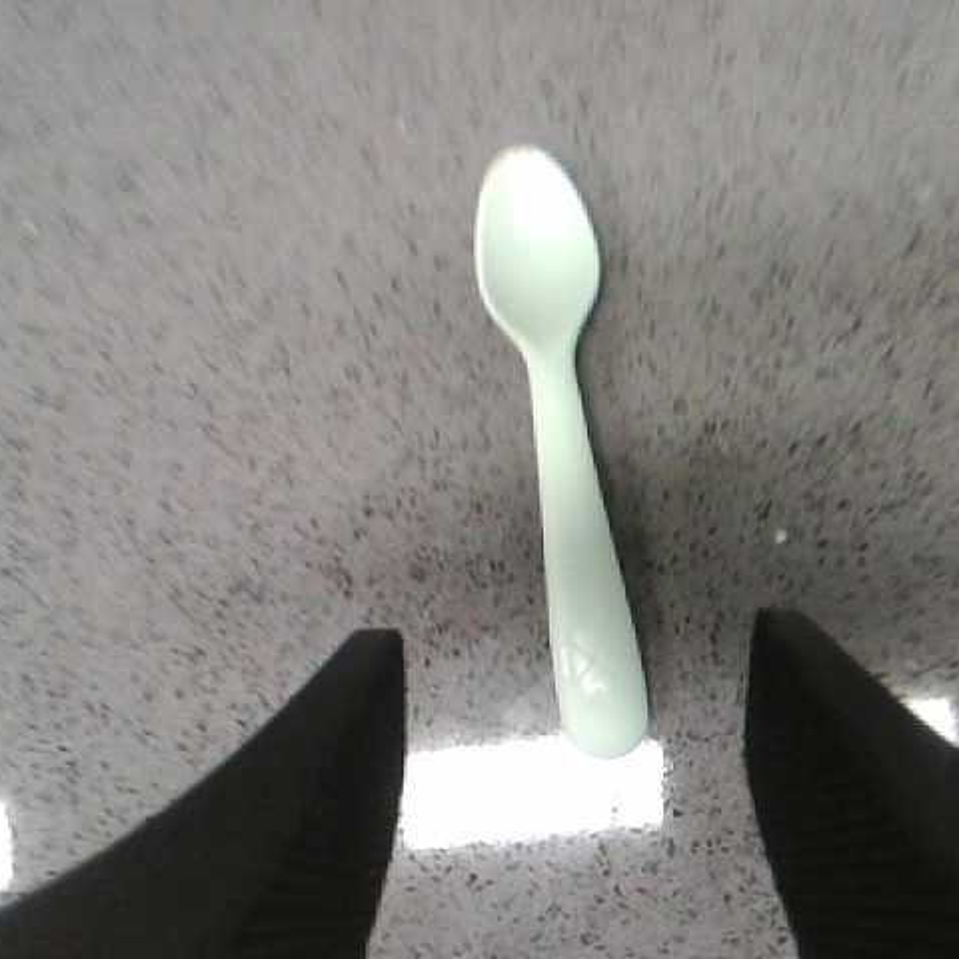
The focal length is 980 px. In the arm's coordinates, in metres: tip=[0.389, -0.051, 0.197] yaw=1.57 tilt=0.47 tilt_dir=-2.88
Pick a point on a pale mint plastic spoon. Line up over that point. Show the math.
Pale mint plastic spoon: pixel (534, 230)
Where the gripper would land: (628, 600)
Offset right in the image: about -0.026 m
Offset up in the image: about 0.096 m
Image right, in the arm's axes = (cos(yaw), sin(yaw)) = (cos(1.57), sin(1.57)) = (0.001, 1.000)
Image up, in the arm's axes = (-sin(yaw), cos(yaw)) = (-1.000, 0.001)
Move = offset right * image right + offset up * image up = -0.026 * (0.001, 1.000) + 0.096 * (-1.000, 0.001) = (-0.096, -0.026) m
Target = tip + move = (0.389, -0.051) + (-0.096, -0.026) = (0.293, -0.077) m
Length of the move = sqrt((-0.096)^2 + (-0.026)^2) = 0.099 m
Lined up before moving (within 0.02 m)? 0.099 >= 0.02, so no
